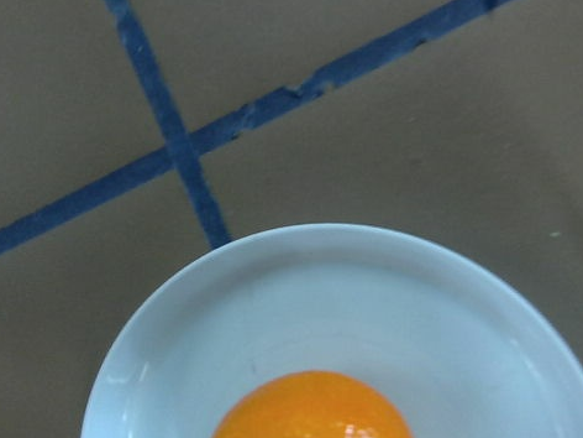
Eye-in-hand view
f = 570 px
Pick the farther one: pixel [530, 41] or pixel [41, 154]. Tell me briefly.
I think pixel [41, 154].
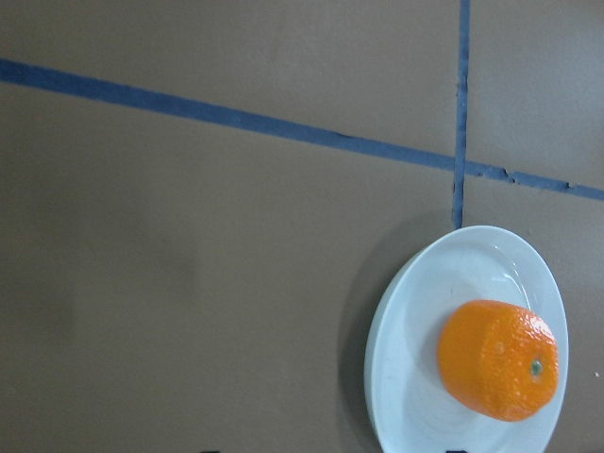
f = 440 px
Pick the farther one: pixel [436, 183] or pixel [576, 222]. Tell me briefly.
I think pixel [576, 222].
